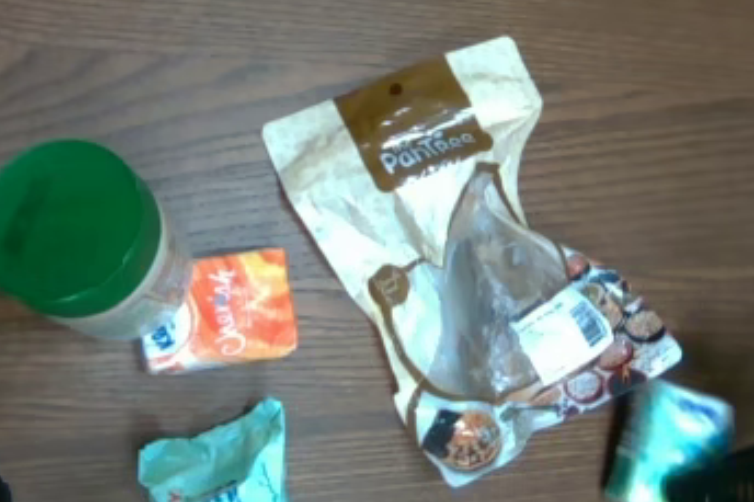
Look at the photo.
### Tap the green-lidded jar on its left side, camera view. Does the green-lidded jar end up farther or closer, relative to the orange packet at column 231, row 327?
Options: closer | farther
closer

### If you stood in front of the camera facing into its lens, which hand would be on the side of the green-lidded jar: right or left?
Options: right | left
right

### Starting at the orange packet at column 231, row 327 and applying the offset to the grain pouch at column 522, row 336 twice, on which side of the grain pouch do you land, right or left?
Options: left | right
right

### To get the grain pouch centred in the shot as soon as possible, should the camera turn left or right?
Options: left | right
right

